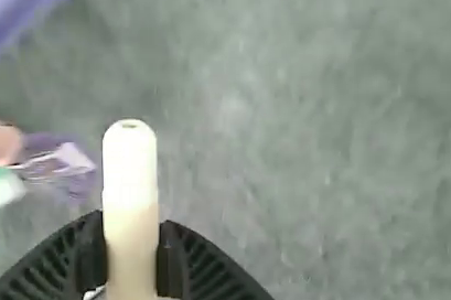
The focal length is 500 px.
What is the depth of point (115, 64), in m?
0.28
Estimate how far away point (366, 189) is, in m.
0.28
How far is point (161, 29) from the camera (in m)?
0.28
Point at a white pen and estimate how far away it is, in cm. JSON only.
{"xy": [130, 178], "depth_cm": 12.0}
